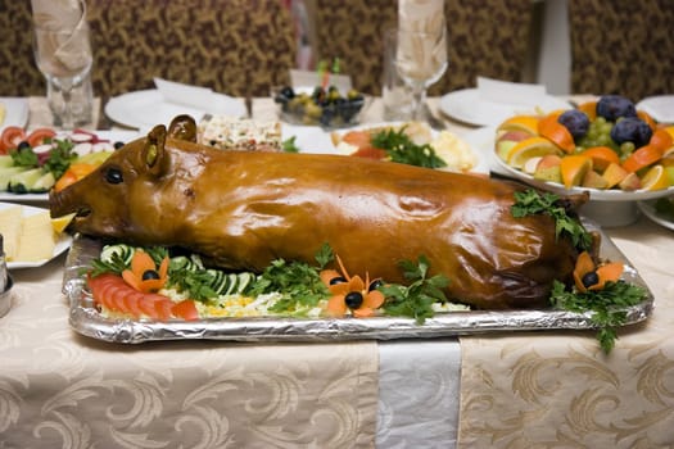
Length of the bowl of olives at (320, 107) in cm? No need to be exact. ~14 cm
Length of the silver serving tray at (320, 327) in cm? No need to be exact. ~65 cm
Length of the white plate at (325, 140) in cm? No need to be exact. ~32 cm
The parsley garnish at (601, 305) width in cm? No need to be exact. ~11 cm
